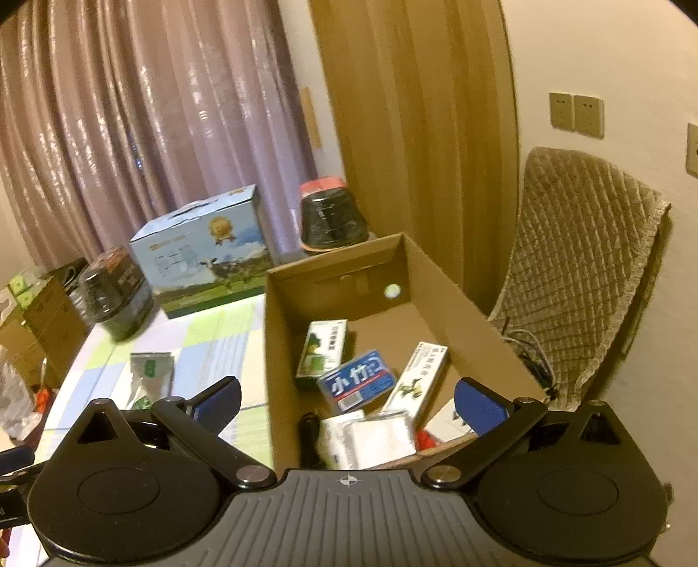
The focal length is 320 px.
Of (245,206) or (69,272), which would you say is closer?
(245,206)

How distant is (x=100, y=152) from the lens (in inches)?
45.03

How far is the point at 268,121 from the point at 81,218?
1.100m

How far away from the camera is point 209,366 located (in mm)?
513

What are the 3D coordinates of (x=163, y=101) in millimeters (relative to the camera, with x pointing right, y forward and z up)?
(-856, 1132, 934)

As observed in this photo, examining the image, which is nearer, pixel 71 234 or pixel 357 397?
pixel 357 397

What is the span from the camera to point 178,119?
1211mm

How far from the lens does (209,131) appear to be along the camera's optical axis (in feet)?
4.154

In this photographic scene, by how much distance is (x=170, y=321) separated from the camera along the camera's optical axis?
64.9 cm

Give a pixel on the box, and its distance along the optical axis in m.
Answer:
(439, 283), 0.387 m

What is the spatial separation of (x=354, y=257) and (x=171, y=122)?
1354 millimetres

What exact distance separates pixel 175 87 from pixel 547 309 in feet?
5.612

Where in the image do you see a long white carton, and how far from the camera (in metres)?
(416, 384), 0.373 metres

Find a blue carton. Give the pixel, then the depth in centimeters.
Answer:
(354, 384), 37.6 centimeters

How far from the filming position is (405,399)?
36.0 centimetres

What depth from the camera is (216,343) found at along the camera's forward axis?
22.01 inches

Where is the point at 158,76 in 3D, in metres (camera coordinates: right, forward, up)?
(-0.878, 1.055, 1.049)

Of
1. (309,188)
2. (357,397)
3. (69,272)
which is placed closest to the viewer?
(357,397)

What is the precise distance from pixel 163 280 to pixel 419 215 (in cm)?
63.3

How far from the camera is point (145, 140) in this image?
3.890ft
